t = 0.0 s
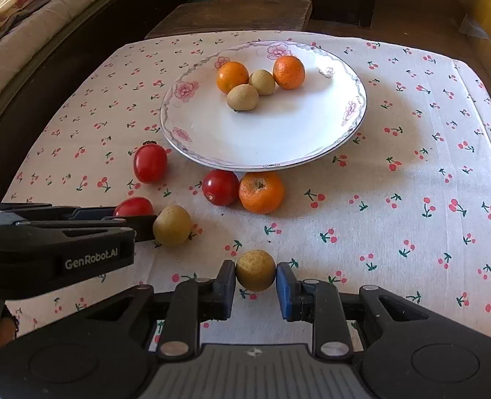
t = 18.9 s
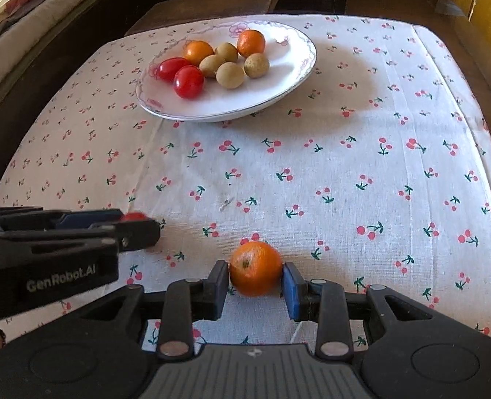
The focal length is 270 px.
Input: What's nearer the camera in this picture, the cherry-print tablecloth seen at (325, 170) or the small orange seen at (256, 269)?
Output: The small orange.
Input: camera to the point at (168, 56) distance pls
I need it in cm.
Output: 28.4cm.
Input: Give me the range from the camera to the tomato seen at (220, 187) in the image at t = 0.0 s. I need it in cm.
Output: 19.8cm.
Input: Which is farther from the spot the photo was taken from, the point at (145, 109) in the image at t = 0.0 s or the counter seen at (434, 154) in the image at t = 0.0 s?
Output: The point at (145, 109) in the image at t = 0.0 s.
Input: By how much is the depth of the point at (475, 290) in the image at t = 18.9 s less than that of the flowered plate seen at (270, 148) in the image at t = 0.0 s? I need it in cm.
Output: 9.5cm.
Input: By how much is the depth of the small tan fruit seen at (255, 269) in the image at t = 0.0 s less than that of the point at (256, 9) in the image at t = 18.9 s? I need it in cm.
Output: 23.4cm.
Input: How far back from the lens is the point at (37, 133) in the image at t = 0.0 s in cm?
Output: 32.7cm.
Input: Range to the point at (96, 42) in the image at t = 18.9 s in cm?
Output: 45.8cm.
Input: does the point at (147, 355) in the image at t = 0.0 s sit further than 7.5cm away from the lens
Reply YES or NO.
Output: NO.
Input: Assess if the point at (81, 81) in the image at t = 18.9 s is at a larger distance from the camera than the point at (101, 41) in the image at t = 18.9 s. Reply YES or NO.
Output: NO.
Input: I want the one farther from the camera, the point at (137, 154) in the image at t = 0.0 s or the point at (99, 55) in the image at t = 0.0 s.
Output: The point at (99, 55) in the image at t = 0.0 s.
